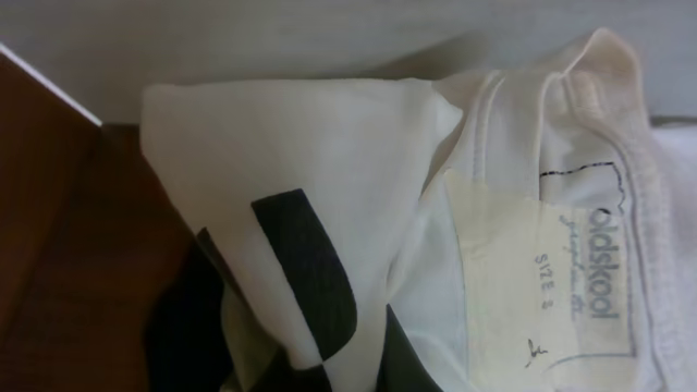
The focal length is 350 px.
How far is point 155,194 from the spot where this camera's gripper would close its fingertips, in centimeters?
26.4

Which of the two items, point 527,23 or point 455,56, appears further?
point 455,56

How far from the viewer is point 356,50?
22.5cm

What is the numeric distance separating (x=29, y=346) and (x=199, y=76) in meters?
0.236

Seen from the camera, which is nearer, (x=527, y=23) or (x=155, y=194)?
(x=527, y=23)

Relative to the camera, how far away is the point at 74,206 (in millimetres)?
305

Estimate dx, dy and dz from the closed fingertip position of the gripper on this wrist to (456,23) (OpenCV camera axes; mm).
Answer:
(61, -132, 103)

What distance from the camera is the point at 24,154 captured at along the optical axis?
28.3 cm

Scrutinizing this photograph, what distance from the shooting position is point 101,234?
28.9 centimetres

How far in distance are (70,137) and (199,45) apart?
18.1 cm

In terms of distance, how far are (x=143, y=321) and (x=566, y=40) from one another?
0.333 m

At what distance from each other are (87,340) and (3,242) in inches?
4.10

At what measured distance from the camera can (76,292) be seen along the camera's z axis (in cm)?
27.1

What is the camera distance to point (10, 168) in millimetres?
274

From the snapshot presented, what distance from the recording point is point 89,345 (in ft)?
0.830

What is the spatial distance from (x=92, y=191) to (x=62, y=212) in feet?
0.098

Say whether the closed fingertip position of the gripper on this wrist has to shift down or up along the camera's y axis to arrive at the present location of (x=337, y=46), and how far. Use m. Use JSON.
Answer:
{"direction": "up", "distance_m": 0.130}

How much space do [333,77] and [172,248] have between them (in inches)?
7.08

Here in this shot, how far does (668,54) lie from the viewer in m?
0.202

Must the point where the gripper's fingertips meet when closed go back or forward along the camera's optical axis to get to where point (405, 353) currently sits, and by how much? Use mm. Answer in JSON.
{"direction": "back", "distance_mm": 29}

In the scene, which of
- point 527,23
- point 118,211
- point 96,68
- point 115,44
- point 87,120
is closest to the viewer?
point 527,23

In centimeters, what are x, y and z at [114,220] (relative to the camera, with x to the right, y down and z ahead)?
(-19.6, 2.0, 29.3)

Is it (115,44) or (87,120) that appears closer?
(115,44)

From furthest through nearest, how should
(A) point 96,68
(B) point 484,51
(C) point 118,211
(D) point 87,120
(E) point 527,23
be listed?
1. (D) point 87,120
2. (C) point 118,211
3. (A) point 96,68
4. (B) point 484,51
5. (E) point 527,23

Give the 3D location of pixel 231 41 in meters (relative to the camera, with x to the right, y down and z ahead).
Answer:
(-0.078, -0.102, 0.231)

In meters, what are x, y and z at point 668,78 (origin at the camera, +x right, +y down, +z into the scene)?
(0.197, -0.073, 0.217)

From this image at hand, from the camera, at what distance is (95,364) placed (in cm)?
24.7
